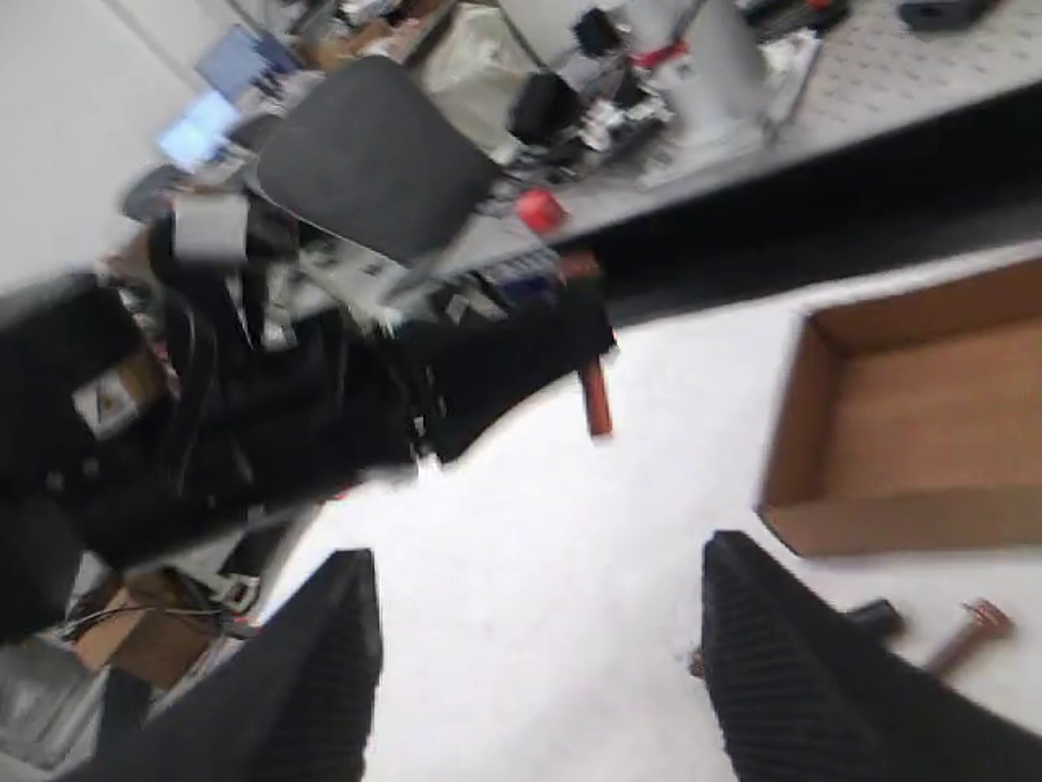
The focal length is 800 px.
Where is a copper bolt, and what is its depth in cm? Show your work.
Position in the image: (985, 626)
Edge pixels: (929, 660), (1000, 611)
Apparent size = sqrt((1000 - 929)**2 + (660 - 611)**2) = 86 px
Physical size ~ 4.2 cm
Distance = focal length * physical size / apparent size = 800 * 4.2 / 86 = 39.1 cm
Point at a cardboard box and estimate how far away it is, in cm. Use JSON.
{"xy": [906, 448], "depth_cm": 49.1}
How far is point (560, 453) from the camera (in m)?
0.741
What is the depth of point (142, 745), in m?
0.072
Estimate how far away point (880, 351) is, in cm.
56.3
